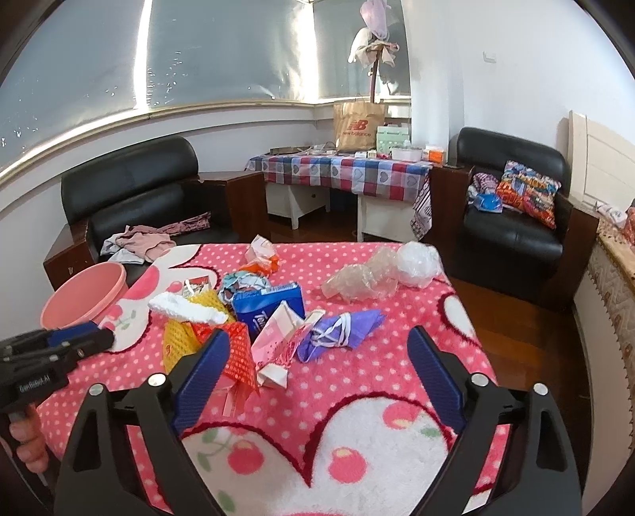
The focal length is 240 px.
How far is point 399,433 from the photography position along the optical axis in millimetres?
158

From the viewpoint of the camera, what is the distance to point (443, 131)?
134.2 centimetres

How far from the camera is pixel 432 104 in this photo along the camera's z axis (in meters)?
1.301

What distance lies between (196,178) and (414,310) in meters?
1.135

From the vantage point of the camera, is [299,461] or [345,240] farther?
[345,240]

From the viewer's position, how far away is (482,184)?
1038 mm

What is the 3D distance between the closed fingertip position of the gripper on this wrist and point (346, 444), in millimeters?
114

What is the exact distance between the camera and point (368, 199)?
1350mm

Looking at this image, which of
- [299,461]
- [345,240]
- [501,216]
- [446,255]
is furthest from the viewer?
[345,240]

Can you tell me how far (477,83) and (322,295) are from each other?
184.9 centimetres

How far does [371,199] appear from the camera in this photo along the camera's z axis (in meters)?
1.336

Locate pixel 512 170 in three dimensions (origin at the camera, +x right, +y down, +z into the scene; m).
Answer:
(1.110, -0.525, 1.000)

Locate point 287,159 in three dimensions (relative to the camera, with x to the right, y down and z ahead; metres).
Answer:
(-0.201, -0.670, 1.505)

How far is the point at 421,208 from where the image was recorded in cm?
108.8

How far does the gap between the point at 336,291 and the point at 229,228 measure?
73.8 centimetres

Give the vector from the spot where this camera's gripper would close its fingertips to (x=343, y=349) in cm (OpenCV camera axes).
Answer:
(2.6, 5.7, 11.9)

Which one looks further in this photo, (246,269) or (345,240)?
(345,240)

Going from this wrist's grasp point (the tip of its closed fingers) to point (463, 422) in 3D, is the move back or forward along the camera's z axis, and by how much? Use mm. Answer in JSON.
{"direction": "back", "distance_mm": 75}

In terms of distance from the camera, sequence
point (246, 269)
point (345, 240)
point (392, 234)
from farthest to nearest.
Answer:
point (345, 240) > point (392, 234) > point (246, 269)

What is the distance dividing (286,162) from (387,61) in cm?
102.1

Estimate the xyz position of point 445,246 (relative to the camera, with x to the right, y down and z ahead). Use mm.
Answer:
(621, -73, 1083)

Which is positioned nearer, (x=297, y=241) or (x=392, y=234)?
(x=392, y=234)

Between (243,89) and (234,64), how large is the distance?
0.748 feet

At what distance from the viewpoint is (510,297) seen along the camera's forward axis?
0.952m

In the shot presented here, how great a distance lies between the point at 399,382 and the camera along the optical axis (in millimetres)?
203

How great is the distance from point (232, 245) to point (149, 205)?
2.966 ft

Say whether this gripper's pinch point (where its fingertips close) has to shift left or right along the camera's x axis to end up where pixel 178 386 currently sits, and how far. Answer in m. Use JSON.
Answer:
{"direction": "left", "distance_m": 0.048}
